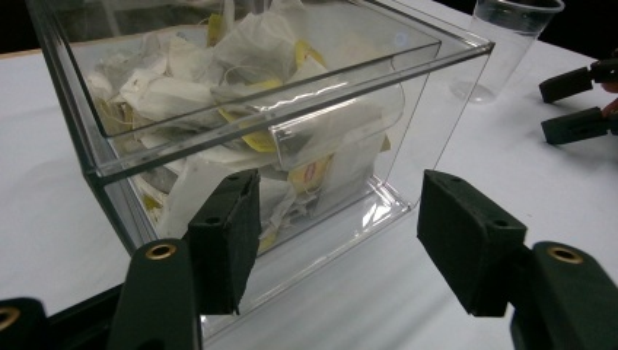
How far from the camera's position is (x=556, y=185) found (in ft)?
0.799

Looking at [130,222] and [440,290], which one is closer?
[130,222]

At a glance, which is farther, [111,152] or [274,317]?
[274,317]

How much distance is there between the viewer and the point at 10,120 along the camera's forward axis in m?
0.242

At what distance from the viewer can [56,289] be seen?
15.6 cm

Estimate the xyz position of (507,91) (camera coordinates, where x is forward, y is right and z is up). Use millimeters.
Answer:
(348, 220, 93)

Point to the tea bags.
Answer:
[241, 80]

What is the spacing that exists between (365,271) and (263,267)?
57 mm

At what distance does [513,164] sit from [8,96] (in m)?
0.424

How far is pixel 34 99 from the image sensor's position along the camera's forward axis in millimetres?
263

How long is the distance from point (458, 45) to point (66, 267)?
0.222 metres

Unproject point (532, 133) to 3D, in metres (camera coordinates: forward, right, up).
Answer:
(0.293, 0.209, 0.039)

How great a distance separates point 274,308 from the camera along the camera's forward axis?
6.29 inches

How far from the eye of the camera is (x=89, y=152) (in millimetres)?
69

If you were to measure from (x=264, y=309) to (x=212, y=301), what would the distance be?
0.312ft

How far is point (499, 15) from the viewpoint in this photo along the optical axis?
0.879ft

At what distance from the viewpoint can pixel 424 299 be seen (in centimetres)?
17.0

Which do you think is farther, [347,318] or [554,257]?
[347,318]
